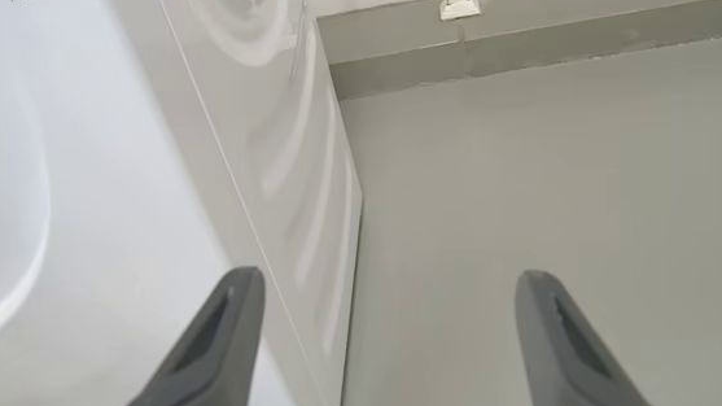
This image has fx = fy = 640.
Measured in 3D, the distance from point (122, 107) to point (116, 129) is 1.5 cm.
Of the pair point (122, 107) and point (713, 174), the one farther out is point (713, 174).
From the lens, point (497, 3) is about 114.2 cm away.
Given point (116, 129) and point (406, 253), the farther one from the lens is point (406, 253).
From point (406, 253) to point (147, 295) it is 40.9 cm.
